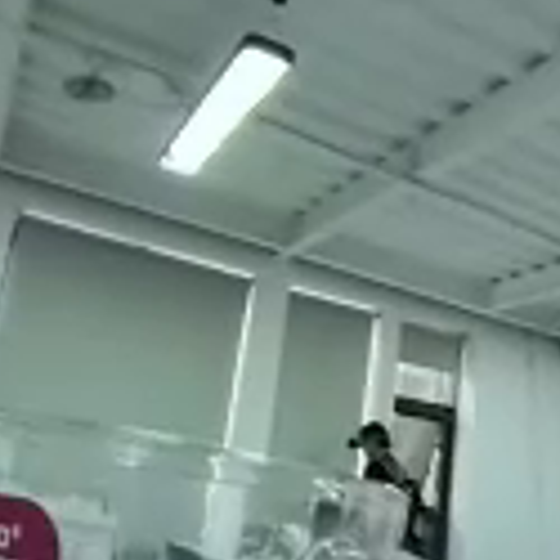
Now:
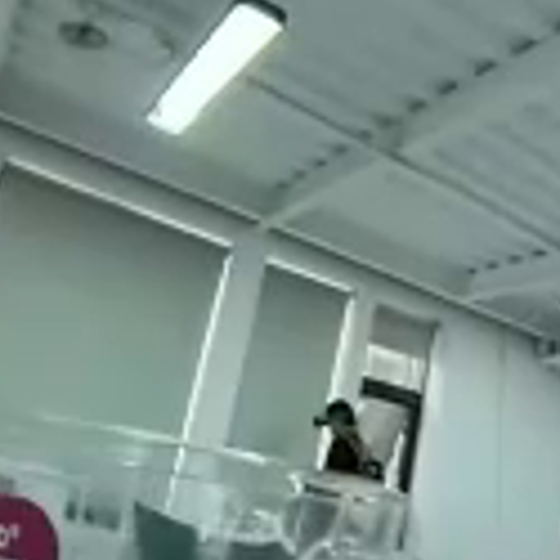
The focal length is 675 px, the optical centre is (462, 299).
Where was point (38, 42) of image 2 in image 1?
[43, 96]
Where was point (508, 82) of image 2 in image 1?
[523, 98]
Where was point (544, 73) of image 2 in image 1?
[559, 87]
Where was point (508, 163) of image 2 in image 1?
[526, 176]
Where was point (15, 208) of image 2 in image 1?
[34, 258]
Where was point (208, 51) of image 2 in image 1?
[217, 93]
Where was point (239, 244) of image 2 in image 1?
[261, 274]
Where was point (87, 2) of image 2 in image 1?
[90, 53]
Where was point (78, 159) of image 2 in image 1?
[94, 205]
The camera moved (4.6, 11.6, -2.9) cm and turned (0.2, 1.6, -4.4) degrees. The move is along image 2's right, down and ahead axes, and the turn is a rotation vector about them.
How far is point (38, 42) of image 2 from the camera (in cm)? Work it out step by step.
Same point in image 1: (43, 96)
Lens distortion: too large to triangulate
Estimated depth ≈ 300.6 cm
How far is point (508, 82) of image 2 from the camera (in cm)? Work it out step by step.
Same point in image 1: (523, 98)
Lens distortion: too large to triangulate
Estimated depth ≈ 279.1 cm
